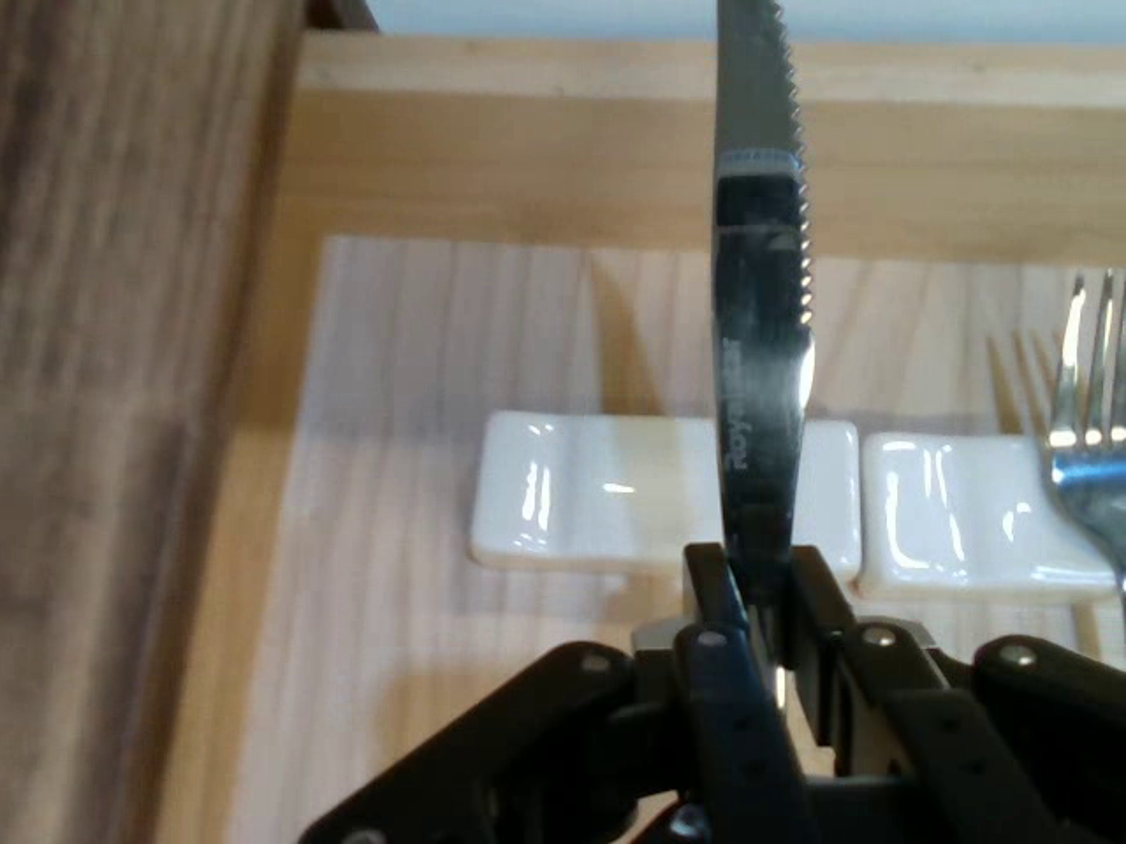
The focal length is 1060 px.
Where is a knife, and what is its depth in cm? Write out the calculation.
Location: (760, 262)
Edges: (713, 307), (810, 304)
Size in the image = √((810 − 713)² + (307 − 304)²) = 97 px
Physical size ≈ 1.4 cm
Depth = focal length × physical size / size in the image = 1060 × 1.4 / 97 = 15.3 cm
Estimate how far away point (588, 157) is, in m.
0.274
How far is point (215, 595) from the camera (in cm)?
32.1
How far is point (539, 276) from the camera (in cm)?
33.0
